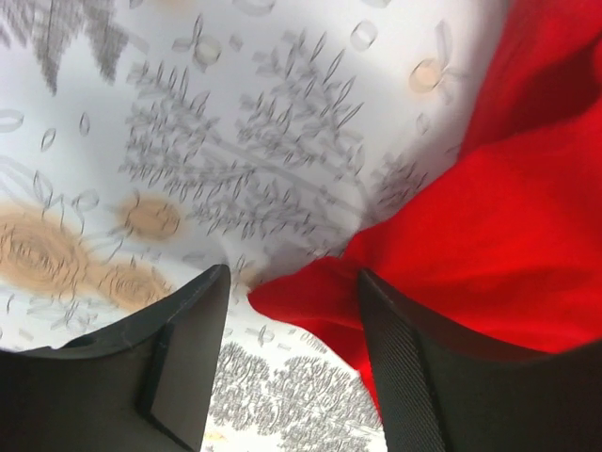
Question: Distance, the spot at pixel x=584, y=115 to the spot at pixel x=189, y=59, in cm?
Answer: Roughly 11.7 centimeters in a straight line.

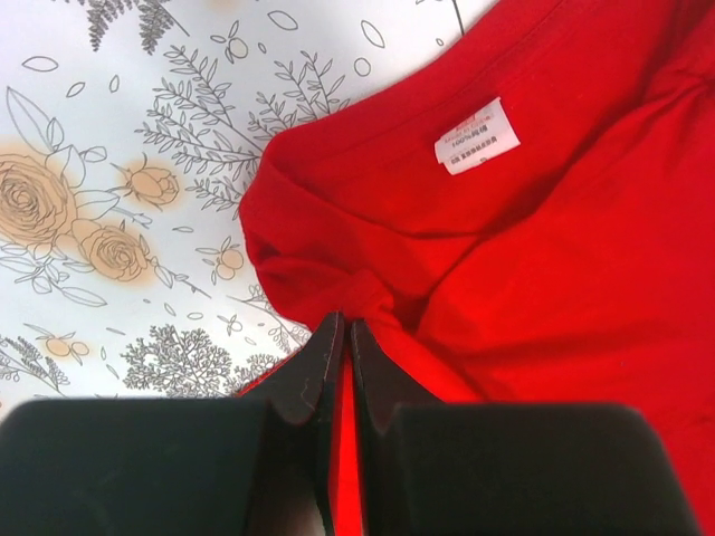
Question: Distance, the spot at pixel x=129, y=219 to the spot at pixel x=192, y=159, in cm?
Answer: Roughly 4.1 centimeters in a straight line.

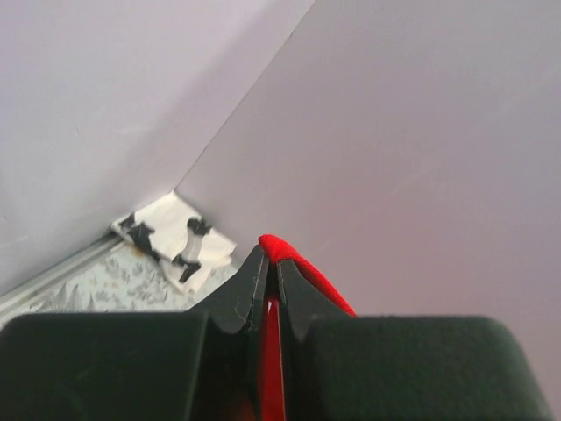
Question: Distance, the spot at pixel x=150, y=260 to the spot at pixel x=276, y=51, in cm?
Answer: Roughly 52.2 centimeters in a straight line.

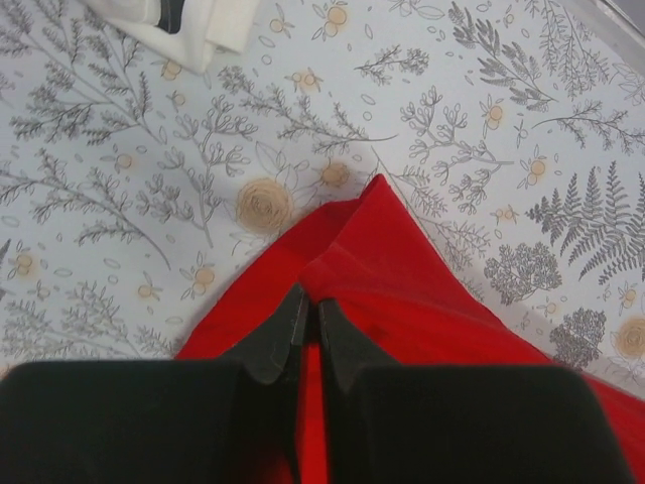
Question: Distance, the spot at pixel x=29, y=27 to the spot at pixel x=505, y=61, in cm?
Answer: Roughly 32.1 centimeters in a straight line.

